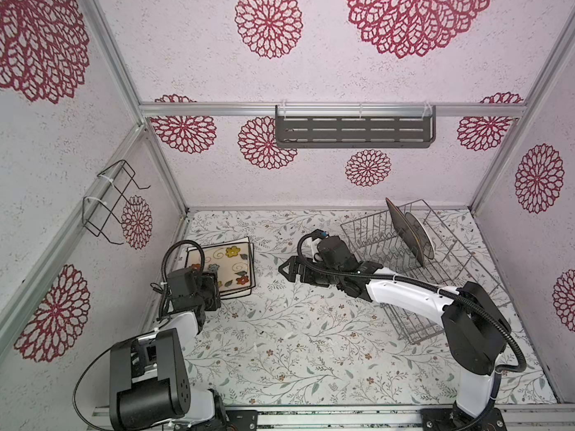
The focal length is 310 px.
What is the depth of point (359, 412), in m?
0.793
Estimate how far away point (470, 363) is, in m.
0.508
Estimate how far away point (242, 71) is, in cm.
87.1
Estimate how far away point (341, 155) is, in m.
1.102
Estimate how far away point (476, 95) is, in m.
0.931
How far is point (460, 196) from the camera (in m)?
1.248
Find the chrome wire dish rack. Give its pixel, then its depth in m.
(409, 239), 1.062 m
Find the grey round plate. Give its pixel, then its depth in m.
(422, 234), 0.935 m
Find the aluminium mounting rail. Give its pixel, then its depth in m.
(449, 425), 0.755 m
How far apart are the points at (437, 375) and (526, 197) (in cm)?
63.5
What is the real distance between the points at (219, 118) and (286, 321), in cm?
67.0
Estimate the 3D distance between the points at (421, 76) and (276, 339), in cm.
87.1
